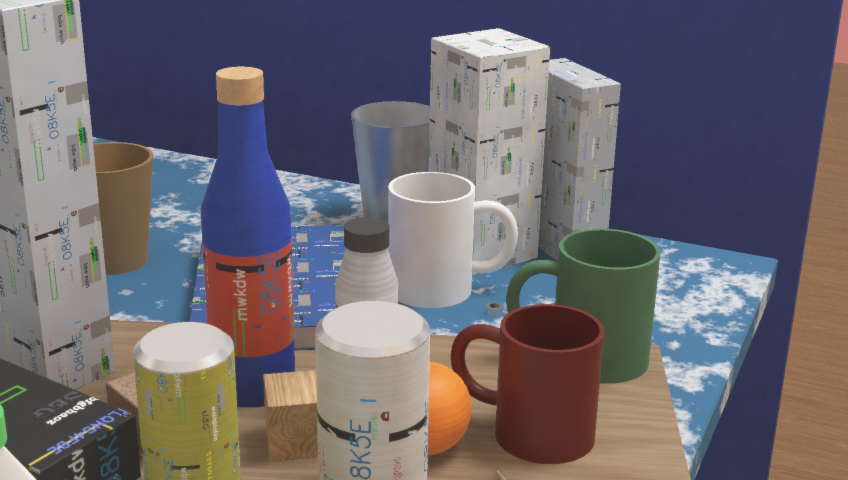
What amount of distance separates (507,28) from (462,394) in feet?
1.871

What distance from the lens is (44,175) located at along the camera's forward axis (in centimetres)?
78.6

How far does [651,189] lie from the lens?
1.241 m

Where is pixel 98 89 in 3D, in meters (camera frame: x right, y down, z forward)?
(-0.403, -0.186, 1.491)

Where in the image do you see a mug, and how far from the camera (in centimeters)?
[541,380], 75.7 centimeters

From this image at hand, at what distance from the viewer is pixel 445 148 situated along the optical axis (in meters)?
1.037

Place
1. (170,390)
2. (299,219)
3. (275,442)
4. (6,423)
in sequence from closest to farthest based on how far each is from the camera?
(170,390)
(6,423)
(275,442)
(299,219)

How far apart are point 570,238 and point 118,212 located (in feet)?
1.248

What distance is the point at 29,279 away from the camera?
80.8cm

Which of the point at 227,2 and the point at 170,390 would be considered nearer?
the point at 170,390

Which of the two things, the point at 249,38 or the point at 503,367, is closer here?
the point at 503,367

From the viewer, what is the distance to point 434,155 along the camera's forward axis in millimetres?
1054

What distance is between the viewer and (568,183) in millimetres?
1034

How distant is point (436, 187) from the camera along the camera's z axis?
3.326 feet

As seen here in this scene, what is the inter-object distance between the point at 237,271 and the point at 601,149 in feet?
1.207

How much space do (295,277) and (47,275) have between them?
229 millimetres

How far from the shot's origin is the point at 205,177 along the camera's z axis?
4.106ft

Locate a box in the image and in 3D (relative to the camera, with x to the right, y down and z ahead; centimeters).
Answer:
[577, 152], at (12.9, -7.4, 101.3)

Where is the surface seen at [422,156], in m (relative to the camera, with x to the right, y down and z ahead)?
(-0.001, -0.075, 1.084)
